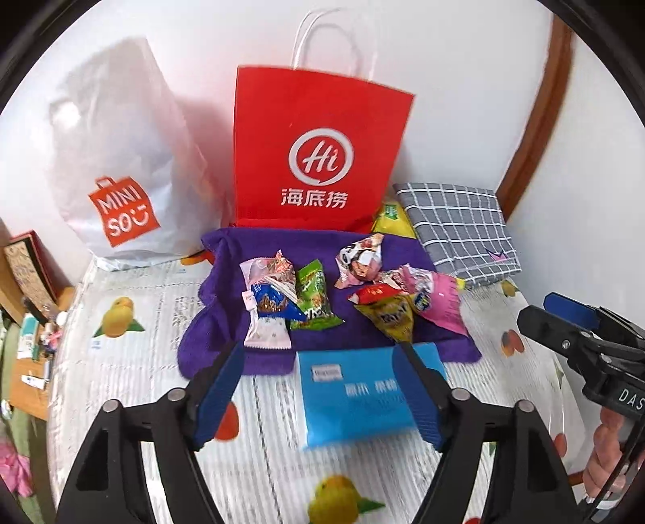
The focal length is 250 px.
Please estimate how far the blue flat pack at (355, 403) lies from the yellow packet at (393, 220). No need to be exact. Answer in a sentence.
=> The distance from the blue flat pack at (355, 403) to the yellow packet at (393, 220) is 332 mm.
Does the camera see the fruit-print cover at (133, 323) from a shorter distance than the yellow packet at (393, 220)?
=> yes
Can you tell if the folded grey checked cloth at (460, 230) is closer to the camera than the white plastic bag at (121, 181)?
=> no
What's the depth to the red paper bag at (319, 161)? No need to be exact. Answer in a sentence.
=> From the lens, the red paper bag at (319, 161) is about 297 mm away.
